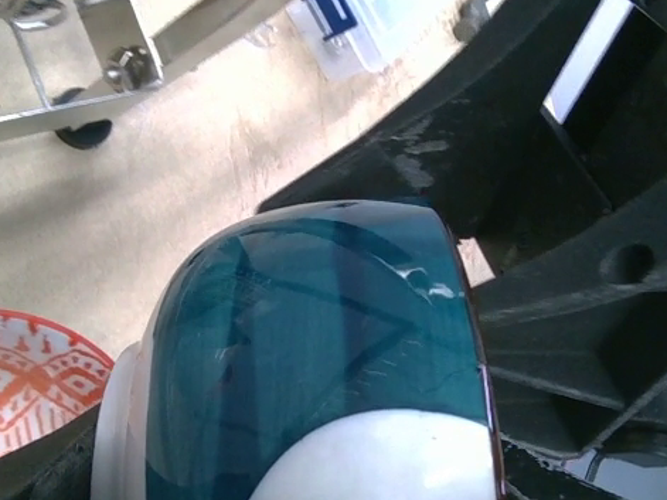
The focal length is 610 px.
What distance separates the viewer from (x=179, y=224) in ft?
0.904

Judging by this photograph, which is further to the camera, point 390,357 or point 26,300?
point 26,300

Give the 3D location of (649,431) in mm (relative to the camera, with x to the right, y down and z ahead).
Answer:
(181, 104, 346)

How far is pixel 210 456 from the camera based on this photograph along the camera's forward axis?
0.081 m

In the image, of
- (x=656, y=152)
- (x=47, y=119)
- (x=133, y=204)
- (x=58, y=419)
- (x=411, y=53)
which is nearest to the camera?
(x=656, y=152)

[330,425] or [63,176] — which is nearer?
[330,425]

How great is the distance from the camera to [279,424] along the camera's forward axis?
8.0cm

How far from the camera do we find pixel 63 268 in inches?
9.17

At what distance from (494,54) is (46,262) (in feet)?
0.574

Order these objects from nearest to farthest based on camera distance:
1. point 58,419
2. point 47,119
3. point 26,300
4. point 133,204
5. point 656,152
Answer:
point 656,152 → point 47,119 → point 58,419 → point 26,300 → point 133,204

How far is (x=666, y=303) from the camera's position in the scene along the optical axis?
132mm

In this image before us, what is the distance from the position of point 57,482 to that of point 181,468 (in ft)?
0.073

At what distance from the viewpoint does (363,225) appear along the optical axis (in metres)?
0.101

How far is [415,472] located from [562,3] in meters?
0.119

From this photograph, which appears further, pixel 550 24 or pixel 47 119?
pixel 47 119

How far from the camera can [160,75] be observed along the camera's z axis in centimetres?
18.9

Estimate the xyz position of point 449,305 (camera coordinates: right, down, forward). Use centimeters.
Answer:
(1.7, 0.8, 9.0)

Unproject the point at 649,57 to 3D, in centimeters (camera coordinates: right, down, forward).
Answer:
(7.7, -4.7, 15.4)

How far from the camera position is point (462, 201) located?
187 mm

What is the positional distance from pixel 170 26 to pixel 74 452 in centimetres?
12.6

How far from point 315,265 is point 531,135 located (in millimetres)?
104

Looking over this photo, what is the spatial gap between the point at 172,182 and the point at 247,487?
215 mm

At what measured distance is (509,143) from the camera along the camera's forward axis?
17.5 centimetres
